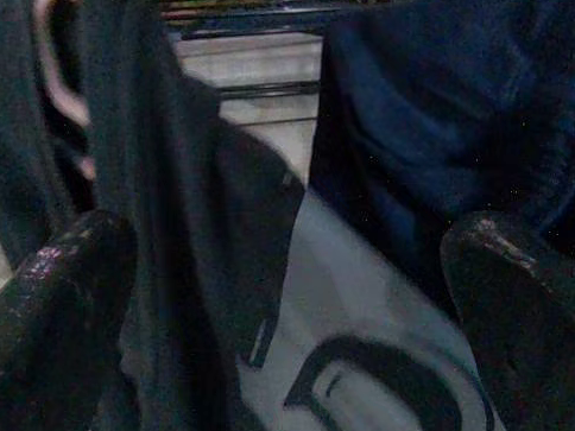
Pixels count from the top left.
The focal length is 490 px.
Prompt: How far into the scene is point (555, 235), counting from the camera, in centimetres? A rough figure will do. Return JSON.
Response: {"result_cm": 25}

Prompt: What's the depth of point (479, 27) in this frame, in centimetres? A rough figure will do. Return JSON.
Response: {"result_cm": 24}

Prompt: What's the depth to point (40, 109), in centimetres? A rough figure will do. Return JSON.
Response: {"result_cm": 15}

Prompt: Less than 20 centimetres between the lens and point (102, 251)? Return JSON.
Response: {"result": true}

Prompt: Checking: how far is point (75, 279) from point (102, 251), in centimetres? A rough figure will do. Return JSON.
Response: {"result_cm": 1}

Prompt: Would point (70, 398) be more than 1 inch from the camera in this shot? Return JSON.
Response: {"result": true}

